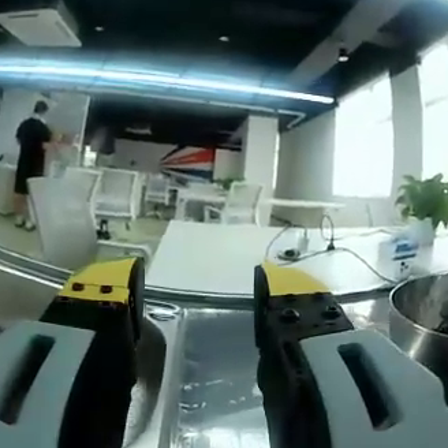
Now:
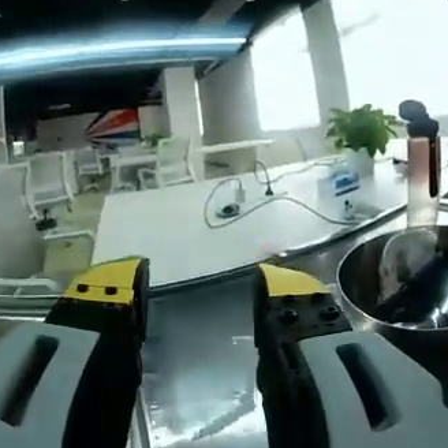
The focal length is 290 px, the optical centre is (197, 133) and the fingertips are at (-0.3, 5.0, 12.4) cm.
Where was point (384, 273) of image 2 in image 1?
[429, 304]
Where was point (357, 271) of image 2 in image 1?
[404, 305]
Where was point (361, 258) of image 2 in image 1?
[409, 293]
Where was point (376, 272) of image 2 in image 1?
[422, 306]
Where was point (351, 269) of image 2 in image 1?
[398, 303]
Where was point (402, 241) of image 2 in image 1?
out of view
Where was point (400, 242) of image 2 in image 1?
out of view
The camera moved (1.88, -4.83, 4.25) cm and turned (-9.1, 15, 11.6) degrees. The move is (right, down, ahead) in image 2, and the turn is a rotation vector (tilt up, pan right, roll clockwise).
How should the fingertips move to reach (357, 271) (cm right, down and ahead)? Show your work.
In image 1: (404, 305)
Lens distortion: too large to triangulate
Depth by eye ≈ 25.8 cm
Right of the camera ≈ 17.7 cm
Down from the camera ≈ 15.2 cm
Offset = (right, down, depth) - fingertips = (17.7, 15.2, 25.8) - (-0.3, 5.0, 12.4) = (18.0, 10.2, 13.4) cm
Between the fingers? no
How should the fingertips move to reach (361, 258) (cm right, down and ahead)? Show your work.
In image 1: (409, 293)
Lens distortion: too large to triangulate
Depth by eye ≈ 26.8 cm
Right of the camera ≈ 18.6 cm
Down from the camera ≈ 14.2 cm
Offset = (right, down, depth) - fingertips = (18.6, 14.2, 26.8) - (-0.3, 5.0, 12.4) = (18.9, 9.2, 14.4) cm
Between the fingers? no
